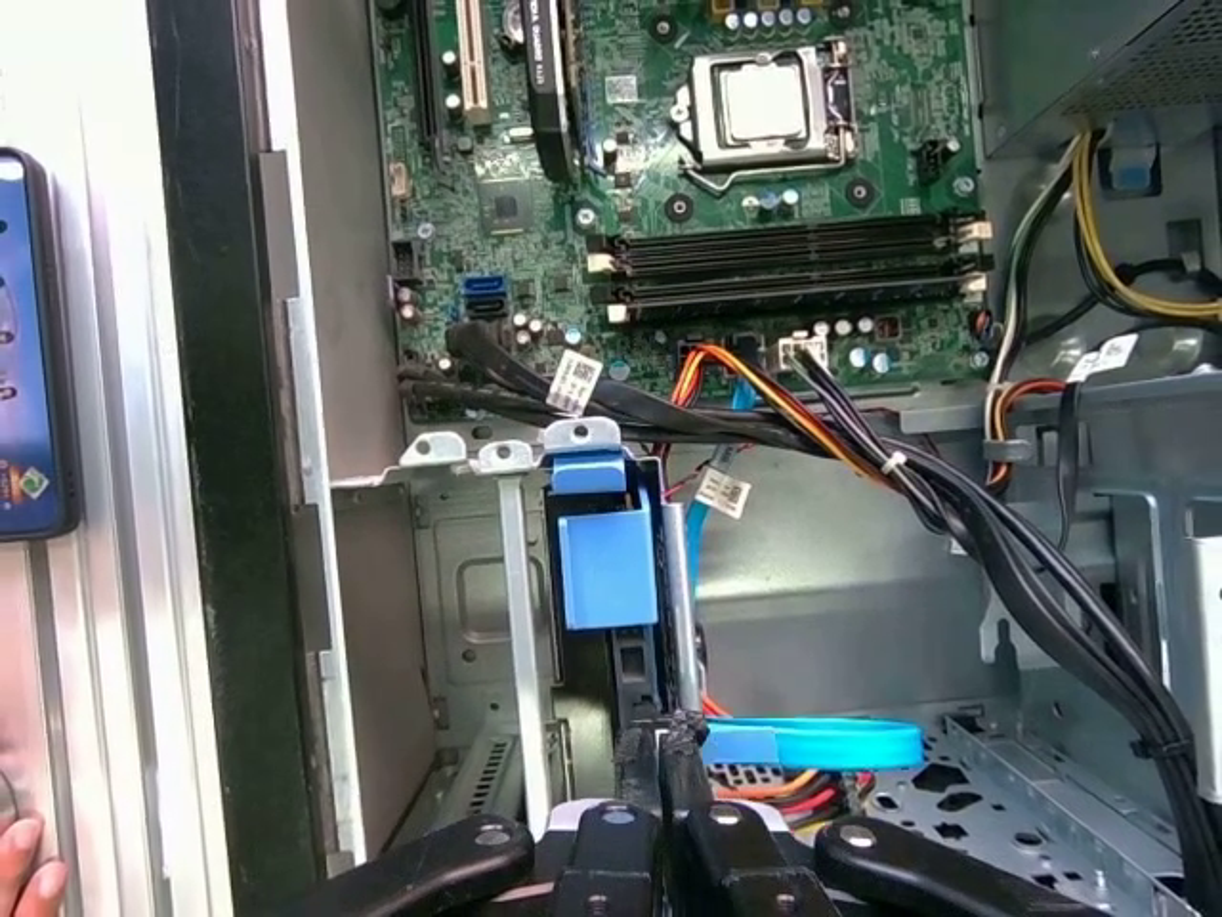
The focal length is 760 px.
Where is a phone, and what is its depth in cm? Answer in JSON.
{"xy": [41, 501], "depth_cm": 31.9}
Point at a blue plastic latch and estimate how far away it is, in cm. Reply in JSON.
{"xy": [608, 572], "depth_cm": 17.2}
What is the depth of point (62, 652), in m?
0.33
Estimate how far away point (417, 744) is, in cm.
28.9
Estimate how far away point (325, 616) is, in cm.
16.2
